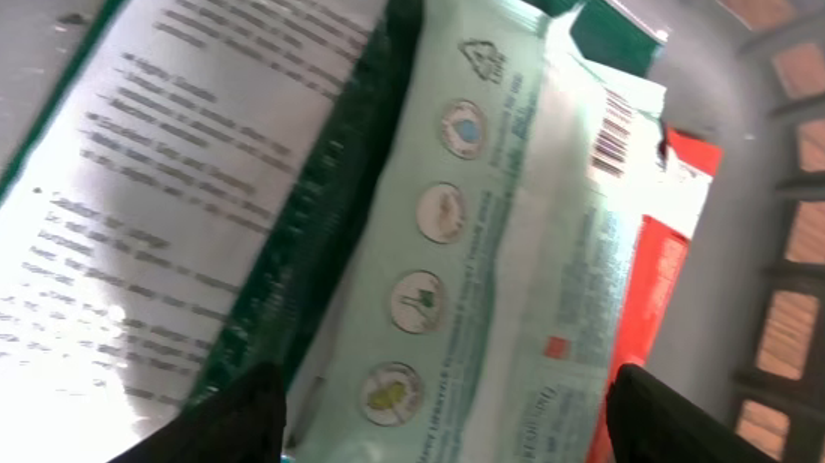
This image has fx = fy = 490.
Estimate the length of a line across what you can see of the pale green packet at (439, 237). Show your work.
True size ≈ 3.0 cm
Edge pixels: (369, 220), (495, 252)
Size in pixels = √((495 − 369)² + (252 − 220)²) = 130 px
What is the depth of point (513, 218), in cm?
11.6
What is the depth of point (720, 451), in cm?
6.2
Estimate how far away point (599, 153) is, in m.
0.127
